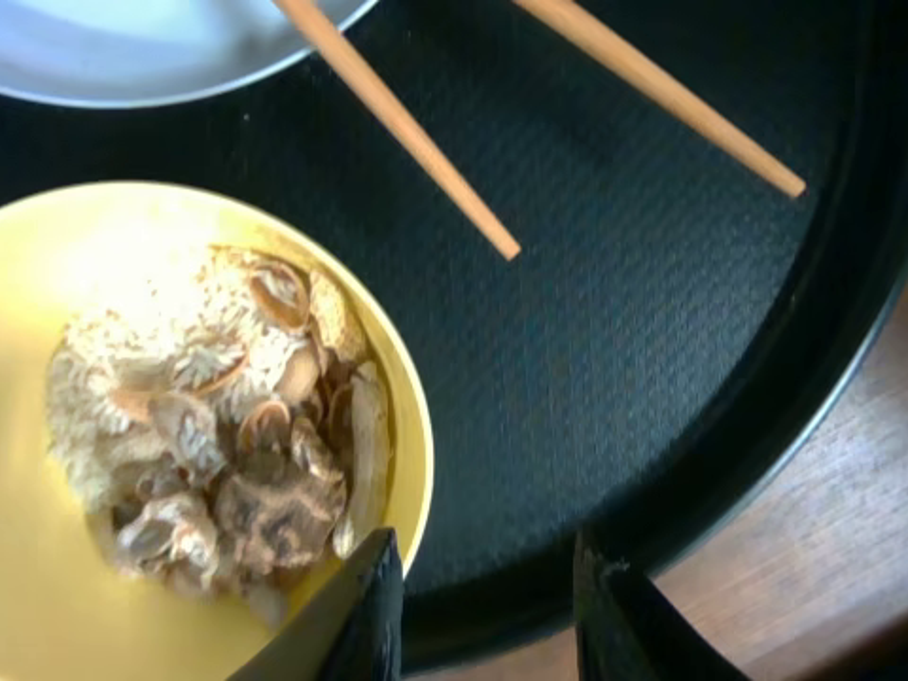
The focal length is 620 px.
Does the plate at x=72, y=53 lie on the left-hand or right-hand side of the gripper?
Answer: Left.
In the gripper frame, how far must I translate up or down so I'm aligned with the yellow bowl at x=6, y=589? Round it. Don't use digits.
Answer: Five centimetres down.
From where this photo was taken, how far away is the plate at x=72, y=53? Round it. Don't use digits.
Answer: Sixteen centimetres.
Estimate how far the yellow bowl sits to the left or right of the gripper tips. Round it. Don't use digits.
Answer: Twelve centimetres to the left.
